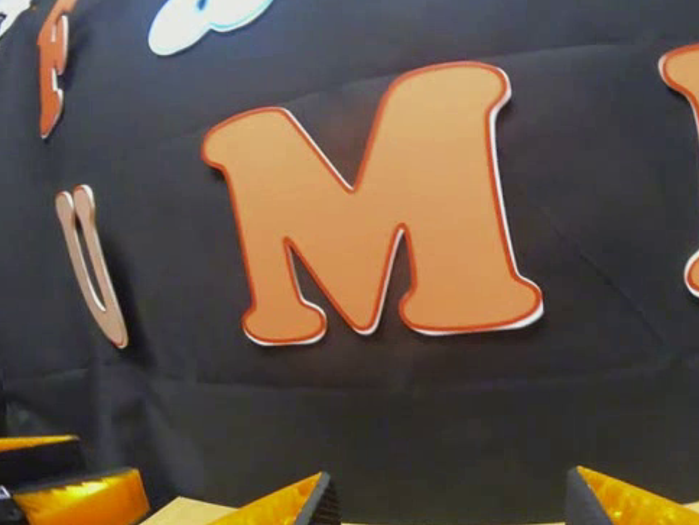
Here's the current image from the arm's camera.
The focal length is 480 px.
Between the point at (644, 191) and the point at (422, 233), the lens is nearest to the point at (644, 191).
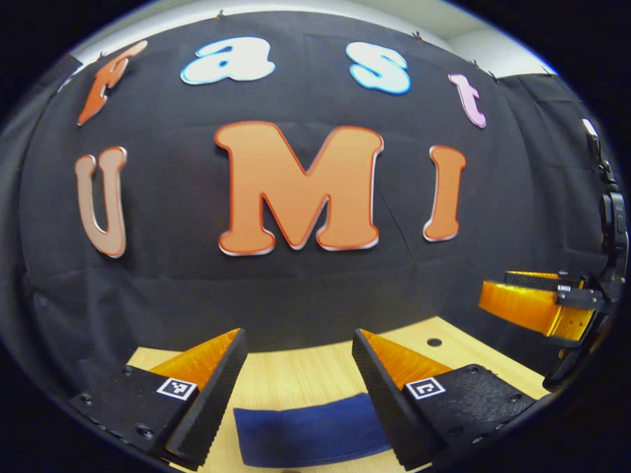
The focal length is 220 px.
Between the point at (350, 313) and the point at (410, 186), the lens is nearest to the point at (410, 186).
